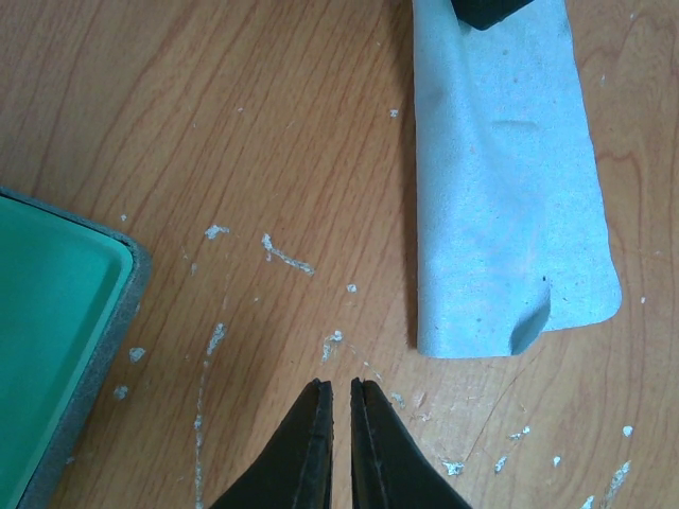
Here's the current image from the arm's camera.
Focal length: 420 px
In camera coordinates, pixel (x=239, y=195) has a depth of 5.4 in.
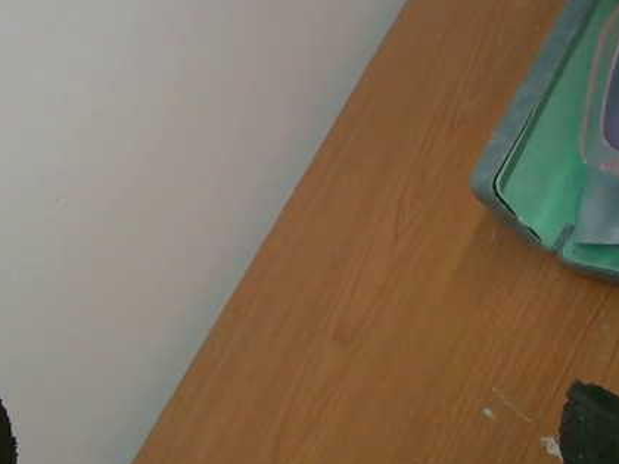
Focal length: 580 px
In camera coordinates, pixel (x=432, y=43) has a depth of 22.5 in.
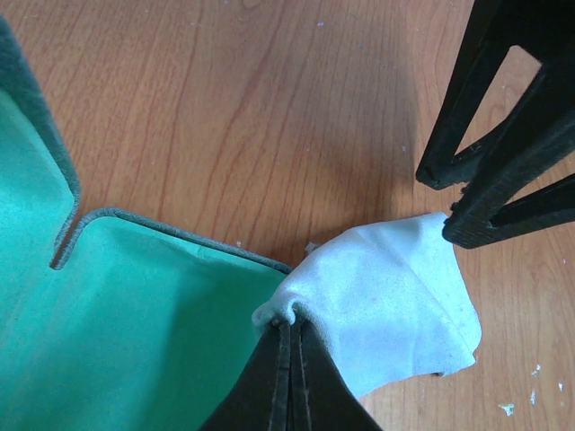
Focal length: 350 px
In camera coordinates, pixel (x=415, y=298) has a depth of 5.0 in.
